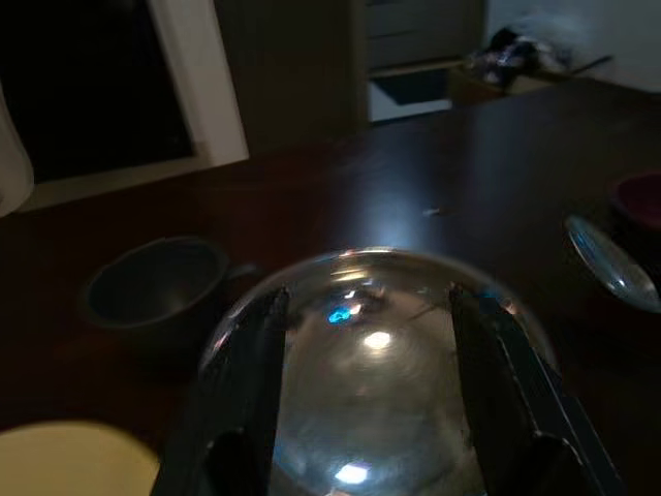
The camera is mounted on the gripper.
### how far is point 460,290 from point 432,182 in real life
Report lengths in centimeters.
I get 45 cm.

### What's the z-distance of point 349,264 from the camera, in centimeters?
30 cm from the camera.

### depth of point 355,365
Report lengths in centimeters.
Its depth is about 27 cm.

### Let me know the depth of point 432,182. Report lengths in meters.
I'd say 0.53 m.

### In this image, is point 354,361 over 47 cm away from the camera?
No.

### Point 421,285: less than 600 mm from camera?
Yes.

